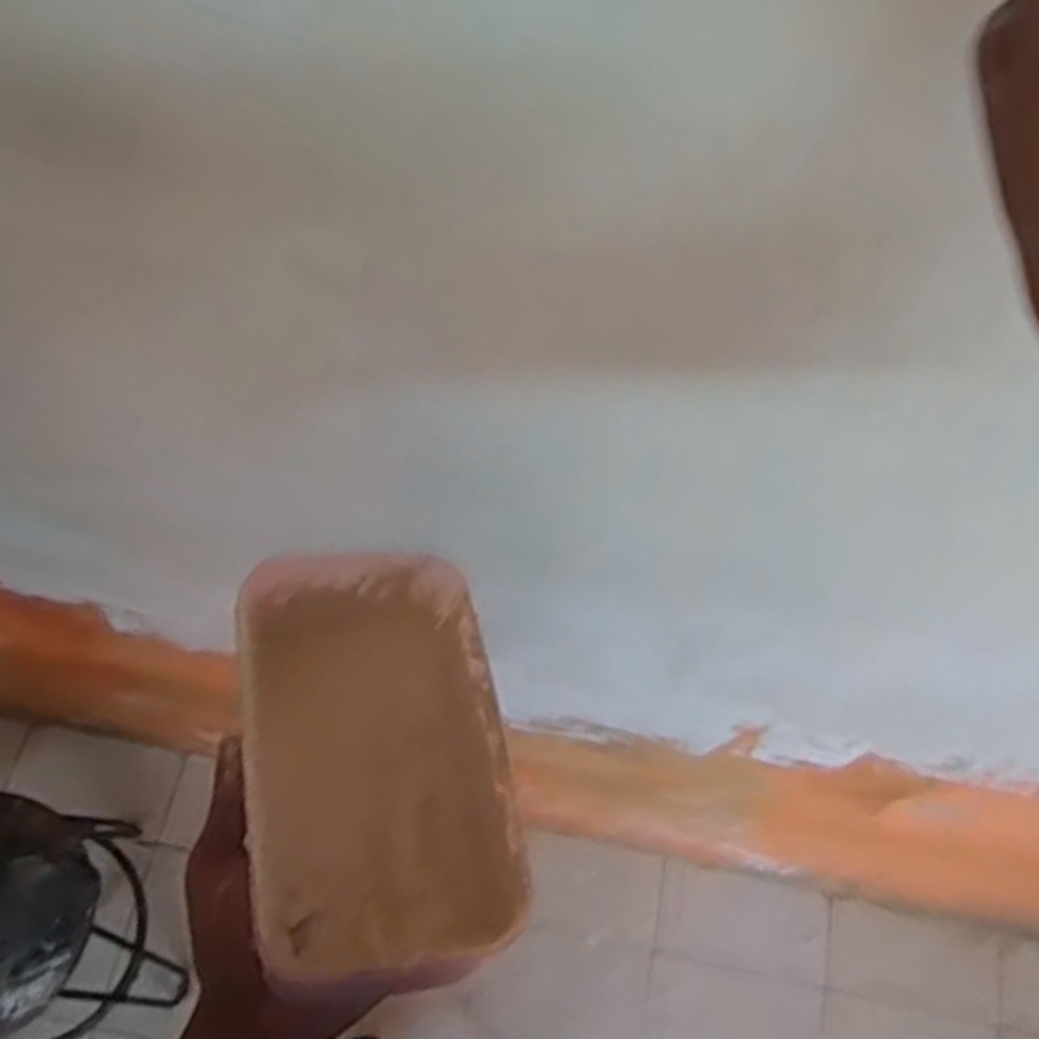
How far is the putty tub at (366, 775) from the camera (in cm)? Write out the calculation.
Edge pixels: (366, 551), (400, 991)
Real size ≈ 19.9 cm
Apparent size = √((400 - 366)² + (991 - 551)²) = 441 px
Focal length ≈ 1060 px
Depth = focal length × real size / apparent size = 1060 × 19.9 / 441 = 47.8 cm
